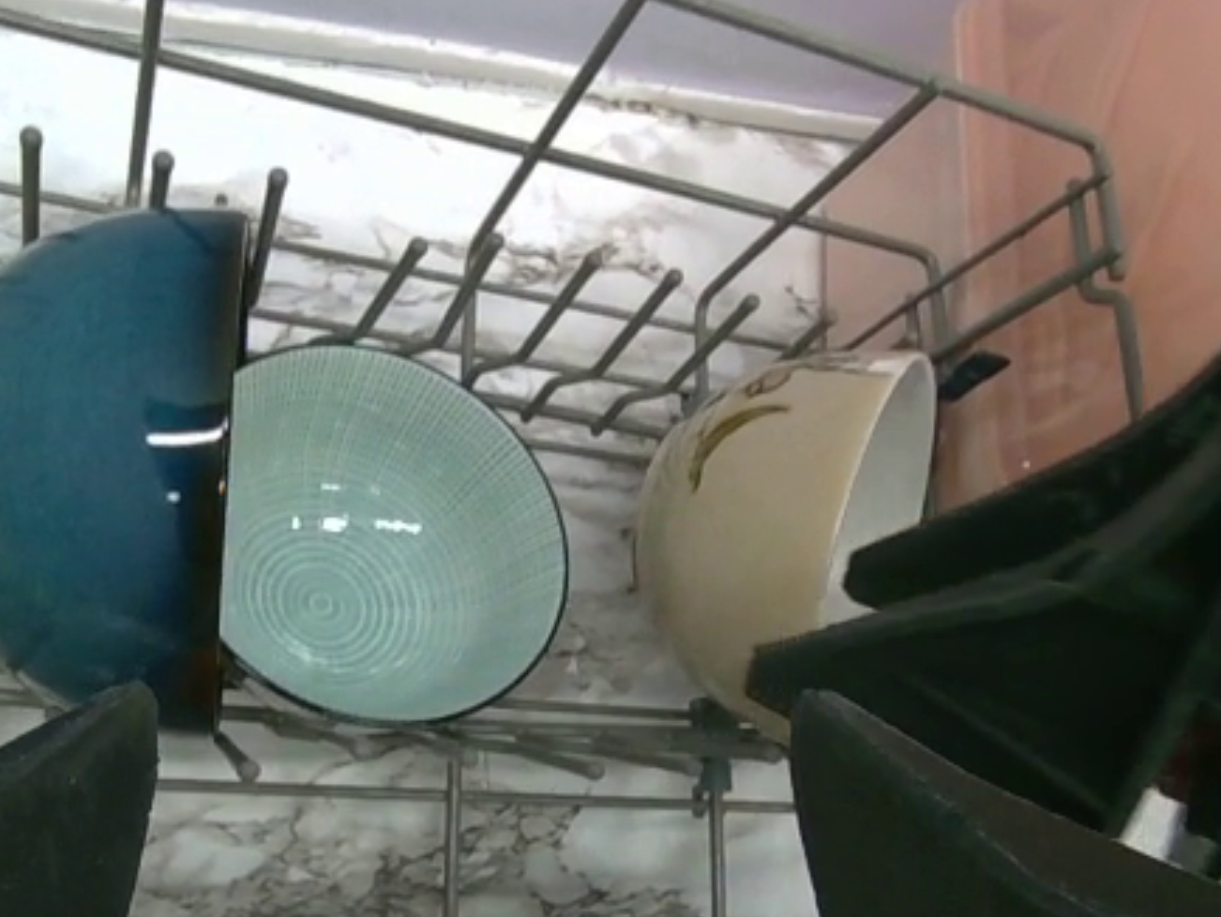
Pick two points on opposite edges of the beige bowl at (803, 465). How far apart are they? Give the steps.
Real size ~ 9.5 cm
Edge pixels: (680, 663), (867, 355)
Size in the image = sqrt((867 - 680)**2 + (663 - 355)**2) = 360 px
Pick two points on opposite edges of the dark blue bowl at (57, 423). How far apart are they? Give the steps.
Real size ~ 9.6 cm
Edge pixels: (44, 692), (76, 229)
Size in the image = sqrt((76 - 44)**2 + (692 - 229)**2) = 464 px
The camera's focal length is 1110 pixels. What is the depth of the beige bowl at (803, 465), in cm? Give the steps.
Depth = focal length * real size / size in the image = 1110 * 9.5 / 360 = 29.3 cm
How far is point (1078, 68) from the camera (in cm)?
35.5
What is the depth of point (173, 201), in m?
0.38
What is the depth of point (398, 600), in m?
0.33
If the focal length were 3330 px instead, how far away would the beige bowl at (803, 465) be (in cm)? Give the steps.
Depth = focal length * real size / size in the image = 3330 * 9.5 / 360 = 87.9 cm
